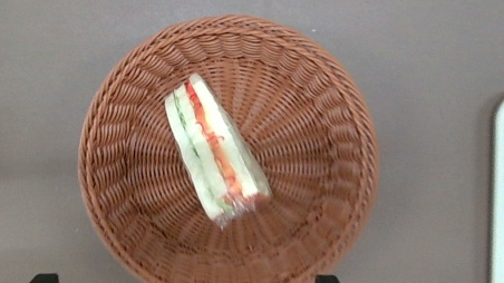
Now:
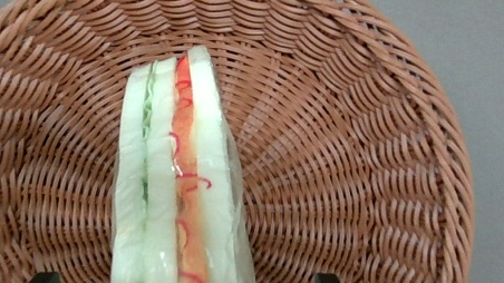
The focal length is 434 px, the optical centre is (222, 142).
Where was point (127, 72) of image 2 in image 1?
[162, 101]
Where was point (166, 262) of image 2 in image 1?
[216, 174]
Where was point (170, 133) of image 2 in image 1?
[196, 122]
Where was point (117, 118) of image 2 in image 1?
[167, 126]
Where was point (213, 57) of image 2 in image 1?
[203, 75]
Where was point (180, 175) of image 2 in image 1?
[208, 139]
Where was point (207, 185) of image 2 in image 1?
[222, 138]
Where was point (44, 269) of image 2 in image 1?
[160, 222]
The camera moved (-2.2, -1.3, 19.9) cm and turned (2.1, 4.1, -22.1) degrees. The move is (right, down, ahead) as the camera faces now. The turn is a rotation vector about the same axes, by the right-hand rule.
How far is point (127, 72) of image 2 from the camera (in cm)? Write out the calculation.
In image 1: (162, 101)
Lens distortion: small
Without the rotation = (162, 101) rotated by (-2.1, -4.1, 22.1) degrees = (148, 91)
Parallax in x = 148 − 127 = 21 px
Pixels from centre = 148 − 222 = -74 px
Depth = (focal length × move right − pixels from centre × move ahead) / parallax = (434 × (-2.2) − (-74) × 19.9) / 21 = (-954.8 − (-1472.6)) / 21 = 517.8 / 21 = 24.7 cm
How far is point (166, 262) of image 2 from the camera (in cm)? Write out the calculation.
In image 1: (216, 174)
Lens distortion: small
Without the rotation = (216, 174) rotated by (-2.1, -4.1, 22.1) degrees = (171, 179)
Parallax in y = 179 − 262 = -83 px
Pixels from centre = 179 − 142 = 37 px
Depth = (focal length × move down − pixels from centre × move ahead) / parallax = (434 × (-1.3) − 37 × 19.9) / (-83) = (-564.2 − 736.3) / (-83) = -1300.5 / (-83) = 15.7 cm
